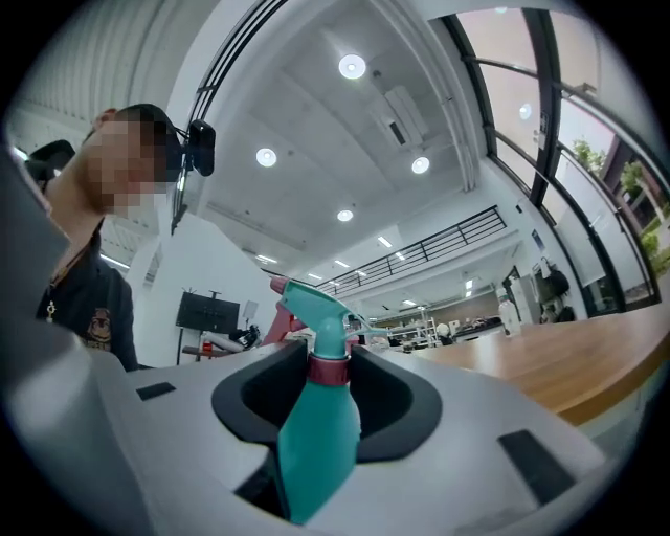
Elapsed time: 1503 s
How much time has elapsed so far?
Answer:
1503 seconds have elapsed.
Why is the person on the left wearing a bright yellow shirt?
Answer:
The person's shirt is actually dark, not bright yellow.
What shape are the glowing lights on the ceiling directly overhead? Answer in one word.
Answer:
Round
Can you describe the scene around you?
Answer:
I'm in a bright, high-ceilinged indoor space with tall windows on the right and a railing along an upper level. A teal spray bottle stands upright right in front of me, between dark gripper pads. A person in a dark shirt is on the left, and a curved wooden surface is on the right.
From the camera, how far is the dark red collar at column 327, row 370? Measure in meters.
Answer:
0.09 metres.
